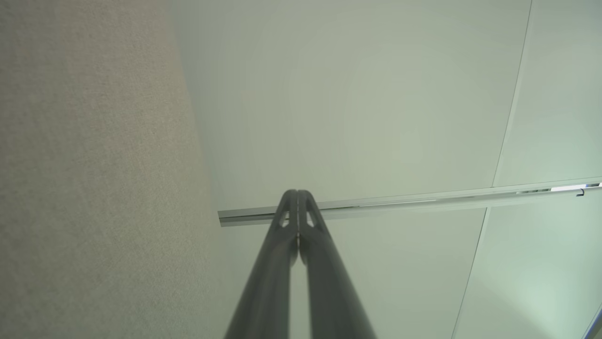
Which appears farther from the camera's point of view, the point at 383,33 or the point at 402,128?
the point at 402,128

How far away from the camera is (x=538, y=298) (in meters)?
1.027

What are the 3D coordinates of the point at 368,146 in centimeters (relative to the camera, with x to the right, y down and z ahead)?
(22.1, -10.6, 75.2)

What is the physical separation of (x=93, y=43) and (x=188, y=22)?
529mm

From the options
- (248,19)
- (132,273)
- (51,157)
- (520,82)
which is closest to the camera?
(51,157)

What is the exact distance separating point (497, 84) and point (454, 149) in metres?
0.229

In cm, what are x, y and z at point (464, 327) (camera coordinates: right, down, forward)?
(78.4, 71.9, 106.6)

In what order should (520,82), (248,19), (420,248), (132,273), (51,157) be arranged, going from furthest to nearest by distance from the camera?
(420,248), (520,82), (248,19), (132,273), (51,157)

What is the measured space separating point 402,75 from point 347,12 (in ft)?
0.774

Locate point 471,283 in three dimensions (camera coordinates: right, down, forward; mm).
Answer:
(740, 455, 970)

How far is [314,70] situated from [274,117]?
17.7 centimetres

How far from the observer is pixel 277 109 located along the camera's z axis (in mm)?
695

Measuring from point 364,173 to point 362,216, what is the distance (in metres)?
0.168

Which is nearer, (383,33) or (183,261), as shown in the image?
(183,261)

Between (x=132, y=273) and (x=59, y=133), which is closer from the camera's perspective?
(x=59, y=133)

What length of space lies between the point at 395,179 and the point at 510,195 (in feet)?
1.524

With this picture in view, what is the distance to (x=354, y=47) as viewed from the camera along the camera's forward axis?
0.647 m

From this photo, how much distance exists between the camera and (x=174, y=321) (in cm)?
25.1

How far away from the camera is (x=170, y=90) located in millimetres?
316

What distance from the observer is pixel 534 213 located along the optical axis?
86.3cm

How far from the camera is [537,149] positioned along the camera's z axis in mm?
781

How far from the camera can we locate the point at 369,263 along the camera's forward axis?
914 millimetres

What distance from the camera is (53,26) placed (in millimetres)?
151
